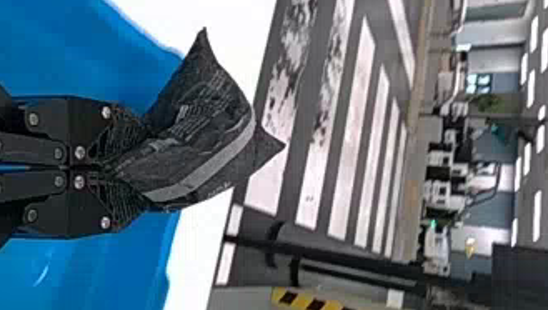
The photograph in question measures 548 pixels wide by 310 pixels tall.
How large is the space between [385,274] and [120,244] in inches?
49.75

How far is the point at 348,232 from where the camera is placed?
12.684 feet

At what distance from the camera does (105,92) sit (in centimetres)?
35.1

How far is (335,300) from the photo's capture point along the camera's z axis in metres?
2.265

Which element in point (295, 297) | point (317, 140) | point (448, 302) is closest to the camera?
point (295, 297)

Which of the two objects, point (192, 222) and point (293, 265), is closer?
point (192, 222)

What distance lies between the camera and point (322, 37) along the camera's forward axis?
9.281 feet

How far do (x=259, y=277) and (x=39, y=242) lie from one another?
2.056m

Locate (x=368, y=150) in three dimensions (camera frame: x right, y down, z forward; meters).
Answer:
(1.115, -0.047, 4.295)

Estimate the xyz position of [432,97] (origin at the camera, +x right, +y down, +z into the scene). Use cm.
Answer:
(337.9, -122.7, 783.8)

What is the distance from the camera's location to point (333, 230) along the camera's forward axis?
3415 mm

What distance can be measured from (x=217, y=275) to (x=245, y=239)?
30.1 centimetres

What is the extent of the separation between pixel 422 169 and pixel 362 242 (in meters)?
3.889

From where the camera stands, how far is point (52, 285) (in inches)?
12.45

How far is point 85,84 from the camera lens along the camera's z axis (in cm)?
33.2

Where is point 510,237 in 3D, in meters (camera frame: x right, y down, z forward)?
(6.904, 2.414, 10.612)

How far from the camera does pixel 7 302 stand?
11.16 inches

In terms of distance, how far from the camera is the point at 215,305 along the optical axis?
181.8 centimetres

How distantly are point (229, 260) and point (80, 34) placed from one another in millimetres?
1759

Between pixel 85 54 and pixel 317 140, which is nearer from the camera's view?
pixel 85 54

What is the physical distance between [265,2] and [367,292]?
4.924 metres

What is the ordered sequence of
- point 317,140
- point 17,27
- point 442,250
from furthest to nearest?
1. point 442,250
2. point 317,140
3. point 17,27
